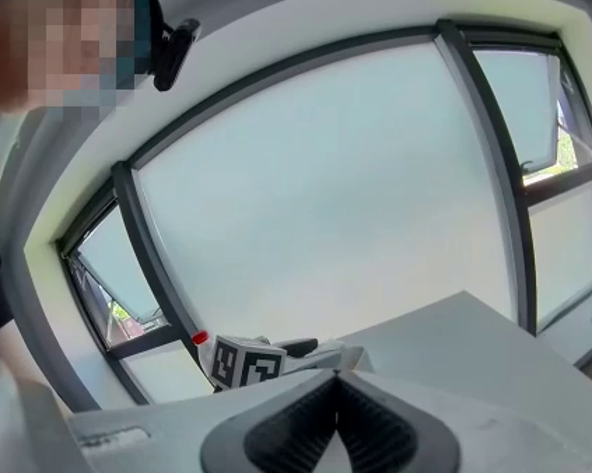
Ranking point (177, 371) and point (433, 249) by depth, the farther comes out as point (177, 371).
Ranking point (154, 363) and point (321, 108) by depth, the farther comes out as point (154, 363).
The camera sees point (283, 160) at a depth of 875 mm.
Measured from the camera, point (522, 144) is 702 mm away.
